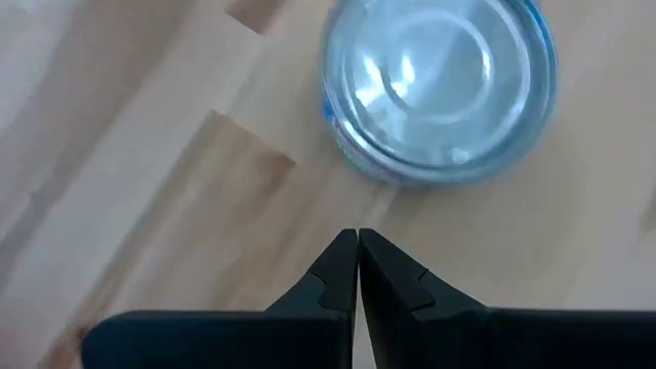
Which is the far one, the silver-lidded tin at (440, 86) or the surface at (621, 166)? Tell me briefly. The surface at (621, 166) sits farther back.
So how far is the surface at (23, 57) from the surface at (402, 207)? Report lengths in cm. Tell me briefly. About 17.7 centimetres, straight-line.
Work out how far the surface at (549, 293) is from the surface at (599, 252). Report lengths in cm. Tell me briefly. Around 3.0 centimetres.
